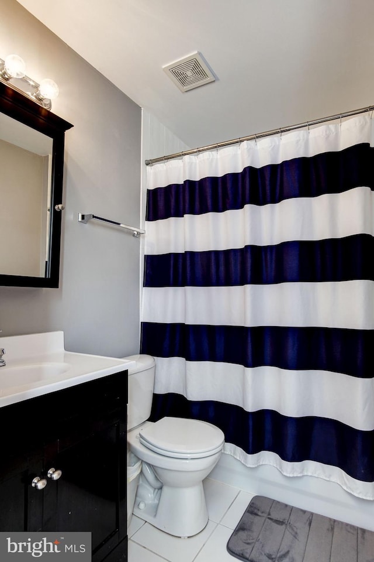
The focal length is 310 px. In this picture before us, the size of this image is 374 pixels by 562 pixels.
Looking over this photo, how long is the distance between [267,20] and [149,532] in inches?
96.6

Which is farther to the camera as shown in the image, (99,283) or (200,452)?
(99,283)

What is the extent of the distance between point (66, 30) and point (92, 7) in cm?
20

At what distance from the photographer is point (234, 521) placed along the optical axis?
1.56 meters

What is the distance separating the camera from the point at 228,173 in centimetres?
185

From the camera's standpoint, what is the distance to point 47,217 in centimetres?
137

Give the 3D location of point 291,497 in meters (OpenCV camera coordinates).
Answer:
(0.56, 1.16, 1.67)

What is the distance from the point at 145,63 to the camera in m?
1.68

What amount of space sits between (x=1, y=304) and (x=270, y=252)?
51.6 inches

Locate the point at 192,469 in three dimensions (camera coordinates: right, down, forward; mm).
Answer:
(25, 843, 1391)

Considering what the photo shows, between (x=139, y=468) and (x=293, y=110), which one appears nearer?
(x=139, y=468)

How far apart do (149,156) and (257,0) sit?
3.43ft

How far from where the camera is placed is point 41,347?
53.0 inches

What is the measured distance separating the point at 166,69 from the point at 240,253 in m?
1.09

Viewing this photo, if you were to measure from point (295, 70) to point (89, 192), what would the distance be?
1.32m

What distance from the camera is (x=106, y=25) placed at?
4.79ft

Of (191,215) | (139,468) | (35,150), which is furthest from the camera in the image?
(191,215)

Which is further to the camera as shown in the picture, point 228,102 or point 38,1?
point 228,102

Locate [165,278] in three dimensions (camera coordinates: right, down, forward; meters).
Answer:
(-0.14, -0.02, 2.01)

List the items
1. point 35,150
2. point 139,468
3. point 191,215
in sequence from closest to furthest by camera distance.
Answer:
1. point 35,150
2. point 139,468
3. point 191,215

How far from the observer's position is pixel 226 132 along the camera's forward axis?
2.36m

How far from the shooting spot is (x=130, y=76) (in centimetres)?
179

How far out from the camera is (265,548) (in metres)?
1.38
